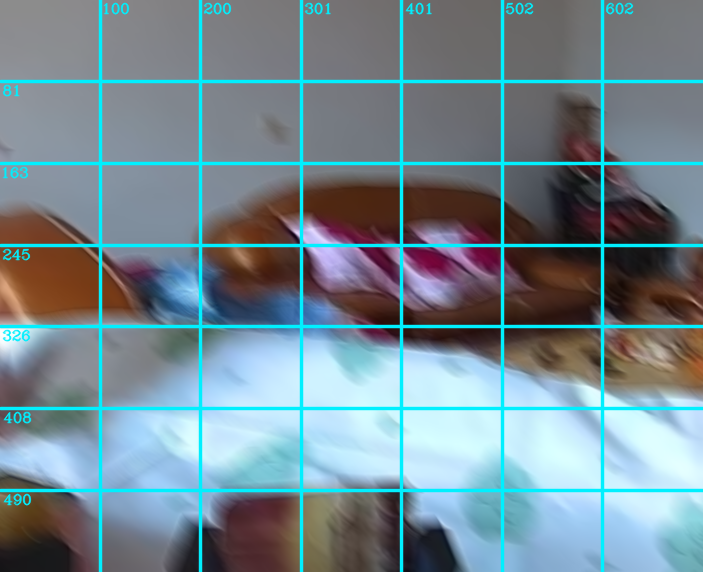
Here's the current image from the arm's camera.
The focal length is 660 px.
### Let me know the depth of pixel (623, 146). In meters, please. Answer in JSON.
{"value_m": 4.31}

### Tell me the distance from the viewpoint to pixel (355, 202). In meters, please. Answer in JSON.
{"value_m": 3.12}

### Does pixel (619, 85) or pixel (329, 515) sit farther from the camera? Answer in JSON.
{"value": "pixel (619, 85)"}

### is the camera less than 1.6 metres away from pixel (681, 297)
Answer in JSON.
{"value": false}

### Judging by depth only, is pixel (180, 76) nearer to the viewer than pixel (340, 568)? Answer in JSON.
{"value": false}

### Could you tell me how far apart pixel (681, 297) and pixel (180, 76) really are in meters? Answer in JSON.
{"value_m": 2.62}

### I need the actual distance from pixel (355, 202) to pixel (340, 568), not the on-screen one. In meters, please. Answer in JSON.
{"value_m": 3.05}

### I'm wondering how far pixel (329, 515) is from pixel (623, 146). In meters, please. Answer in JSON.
{"value_m": 4.73}

